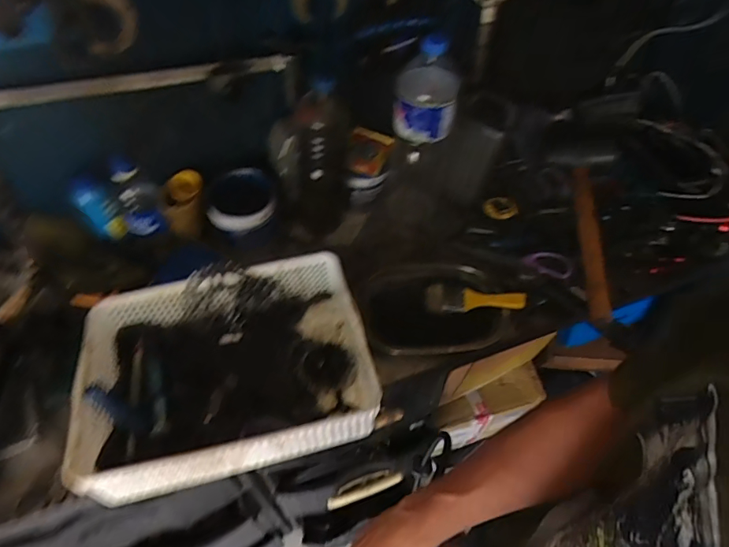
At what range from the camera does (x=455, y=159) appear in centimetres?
79.2

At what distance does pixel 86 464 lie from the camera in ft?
1.636

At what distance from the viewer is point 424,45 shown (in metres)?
0.623

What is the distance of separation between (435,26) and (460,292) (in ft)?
1.315

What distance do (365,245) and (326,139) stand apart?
0.180 meters

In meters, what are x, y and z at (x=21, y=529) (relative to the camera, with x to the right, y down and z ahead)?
(-0.385, 0.287, 0.529)

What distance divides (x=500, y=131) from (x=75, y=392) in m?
0.682

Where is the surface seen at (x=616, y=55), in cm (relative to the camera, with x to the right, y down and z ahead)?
(48.0, -41.5, 89.6)

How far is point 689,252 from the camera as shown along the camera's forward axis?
2.484ft

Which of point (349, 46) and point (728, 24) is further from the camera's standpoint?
point (728, 24)

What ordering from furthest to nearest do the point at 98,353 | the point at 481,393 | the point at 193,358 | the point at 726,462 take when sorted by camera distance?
1. the point at 481,393
2. the point at 193,358
3. the point at 98,353
4. the point at 726,462

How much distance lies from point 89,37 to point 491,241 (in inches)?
24.09

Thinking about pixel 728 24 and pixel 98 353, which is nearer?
pixel 98 353

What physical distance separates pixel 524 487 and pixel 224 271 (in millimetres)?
443

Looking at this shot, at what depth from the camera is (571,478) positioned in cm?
43.3

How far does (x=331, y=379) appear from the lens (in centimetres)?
61.9

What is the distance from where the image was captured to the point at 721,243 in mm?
761

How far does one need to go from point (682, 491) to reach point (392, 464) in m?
0.669

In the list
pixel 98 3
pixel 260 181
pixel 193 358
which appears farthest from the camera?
pixel 260 181

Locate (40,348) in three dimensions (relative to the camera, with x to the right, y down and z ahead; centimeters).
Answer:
(-44.5, 10.3, 64.8)

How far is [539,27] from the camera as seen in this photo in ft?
2.431

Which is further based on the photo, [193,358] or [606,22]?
[606,22]

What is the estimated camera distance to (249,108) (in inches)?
26.90
